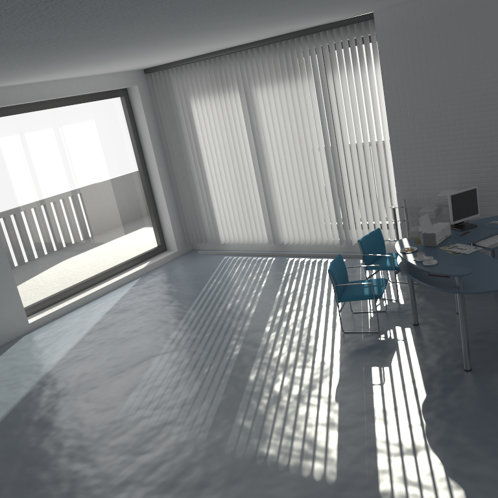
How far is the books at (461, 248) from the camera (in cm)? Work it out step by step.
Opposite edges: (441, 247), (478, 250)
True span ≈ 35.8 cm
Span in pixels = √((478 − 441)² + (250 − 247)²) = 37 px
Focal length ≈ 580 px
Distance from the camera = focal length × true span ÷ span in pixels = 580 × 35.8 ÷ 37 = 561.2 cm
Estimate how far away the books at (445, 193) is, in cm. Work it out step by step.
Opposite edges: (437, 194), (458, 191)
True span ≈ 25.5 cm
Span in pixels = √((458 − 437)² + (194 − 191)²) = 21 px
Distance from the camera = focal length × true span ÷ span in pixels = 580 × 25.5 ÷ 21 = 704.3 cm
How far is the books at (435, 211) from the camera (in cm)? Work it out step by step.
Opposite edges: (419, 211), (442, 211)
True span ≈ 29.0 cm
Span in pixels = 442 − 419 = 23 px
Distance from the camera = focal length × true span ÷ span in pixels = 580 × 29.0 ÷ 23 = 731.3 cm
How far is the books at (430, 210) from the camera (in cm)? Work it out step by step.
Opposite edges: (419, 211), (441, 207)
True span ≈ 27.4 cm
Span in pixels = √((441 − 419)² + (211 − 207)²) = 22 px
Distance from the camera = focal length × true span ÷ span in pixels = 580 × 27.4 ÷ 22 = 722.4 cm
